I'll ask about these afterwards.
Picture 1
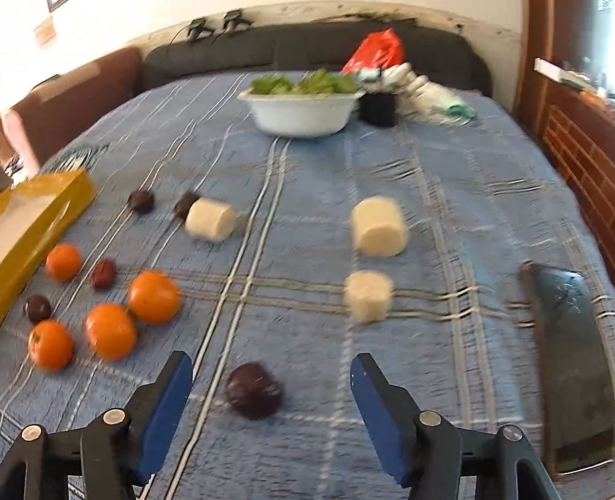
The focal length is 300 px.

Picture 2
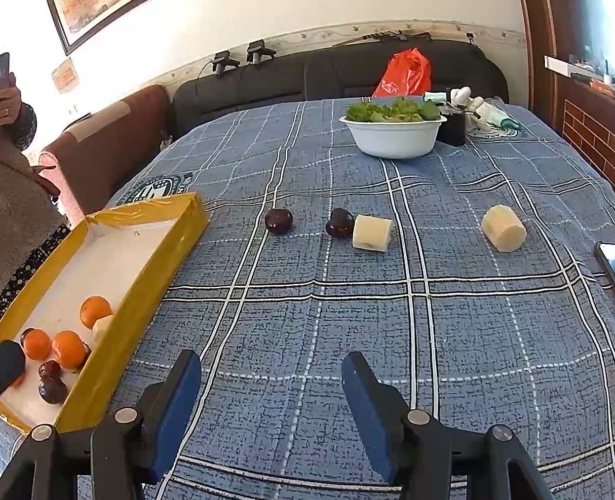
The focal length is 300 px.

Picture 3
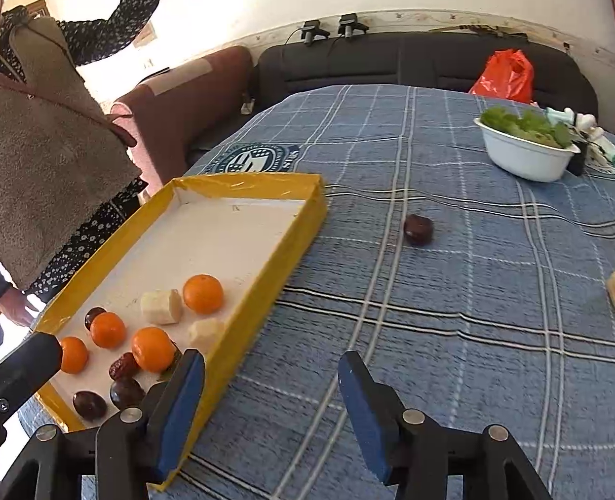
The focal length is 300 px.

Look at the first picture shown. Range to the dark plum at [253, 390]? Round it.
I'd estimate 13 centimeters.
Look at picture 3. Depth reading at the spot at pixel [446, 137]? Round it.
Around 41 centimeters.
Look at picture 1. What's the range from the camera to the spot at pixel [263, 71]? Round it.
Approximately 129 centimeters.
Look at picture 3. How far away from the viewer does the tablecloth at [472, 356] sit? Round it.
Roughly 18 centimeters.
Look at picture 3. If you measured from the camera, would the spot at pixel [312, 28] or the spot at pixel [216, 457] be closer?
The spot at pixel [216, 457], I think.
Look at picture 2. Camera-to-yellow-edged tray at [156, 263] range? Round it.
It's about 26 centimeters away.
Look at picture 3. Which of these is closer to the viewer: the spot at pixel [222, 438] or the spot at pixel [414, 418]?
That's the spot at pixel [414, 418].
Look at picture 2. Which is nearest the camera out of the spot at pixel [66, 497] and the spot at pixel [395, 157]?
It looks like the spot at pixel [66, 497] is nearer.
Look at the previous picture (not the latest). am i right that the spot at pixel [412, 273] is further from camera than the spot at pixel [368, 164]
no
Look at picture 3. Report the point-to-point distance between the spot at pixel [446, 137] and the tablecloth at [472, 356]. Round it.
About 35 centimeters, straight-line.
